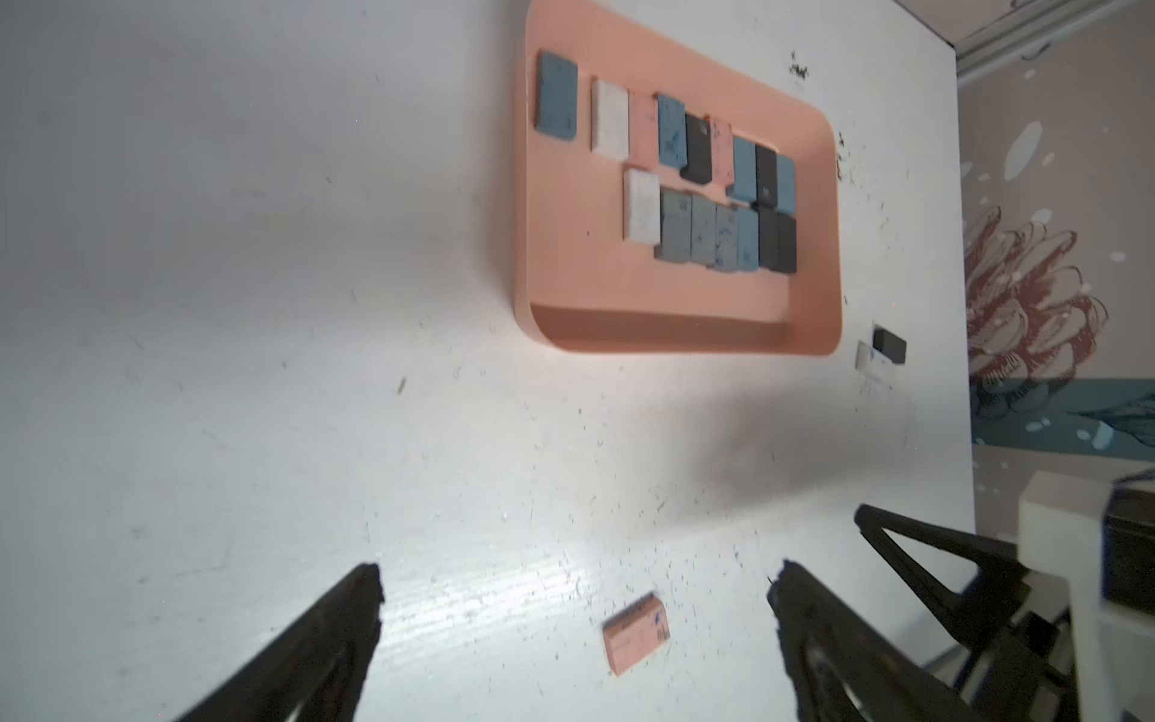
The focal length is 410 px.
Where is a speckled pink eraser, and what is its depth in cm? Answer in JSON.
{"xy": [635, 633], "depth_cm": 26.1}
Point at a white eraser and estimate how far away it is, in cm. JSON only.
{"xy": [611, 98], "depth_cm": 26.9}
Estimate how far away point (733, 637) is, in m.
0.312
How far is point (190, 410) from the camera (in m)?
0.173
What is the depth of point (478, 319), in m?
0.232
